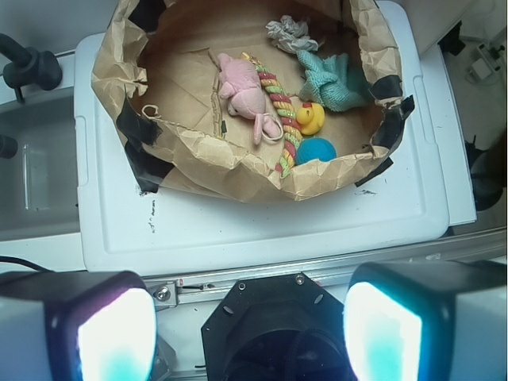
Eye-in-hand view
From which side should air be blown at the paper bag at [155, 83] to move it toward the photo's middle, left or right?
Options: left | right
left

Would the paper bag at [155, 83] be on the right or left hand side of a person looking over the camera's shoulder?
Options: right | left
left

